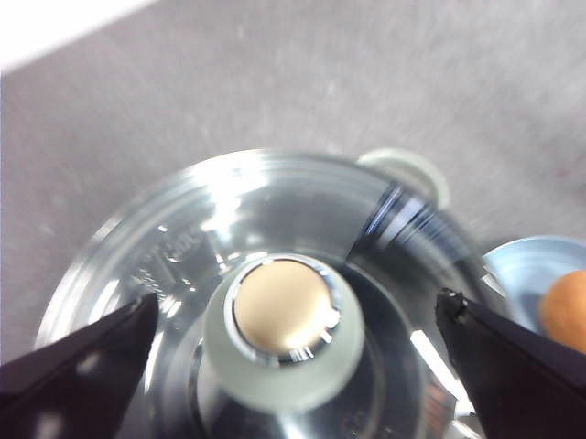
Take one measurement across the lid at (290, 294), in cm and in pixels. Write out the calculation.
Real size ~ 24.4 cm
Opposite edges: (54, 294), (497, 294)
Apparent size = 497 - 54 = 443 px
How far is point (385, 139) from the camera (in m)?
0.464
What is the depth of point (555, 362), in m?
0.086
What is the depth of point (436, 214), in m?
0.256
